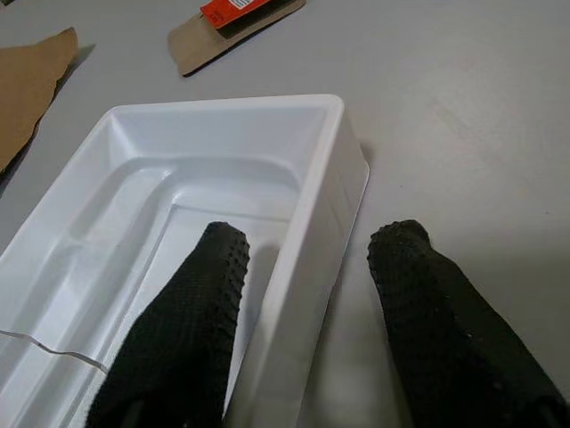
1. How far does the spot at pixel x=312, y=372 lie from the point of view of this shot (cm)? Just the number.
9.9
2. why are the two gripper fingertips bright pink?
they aren't pink, the gripper fingertips are black.
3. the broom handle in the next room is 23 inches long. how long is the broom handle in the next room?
the broom handle is 23 inches long.
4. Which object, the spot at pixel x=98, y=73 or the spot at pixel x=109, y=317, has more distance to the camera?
spot at pixel x=98, y=73
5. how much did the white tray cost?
can't tell from a photo
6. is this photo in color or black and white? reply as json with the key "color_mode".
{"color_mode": "color"}
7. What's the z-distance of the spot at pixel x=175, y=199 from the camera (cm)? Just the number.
16.0
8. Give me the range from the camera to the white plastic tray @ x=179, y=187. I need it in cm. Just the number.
16.0
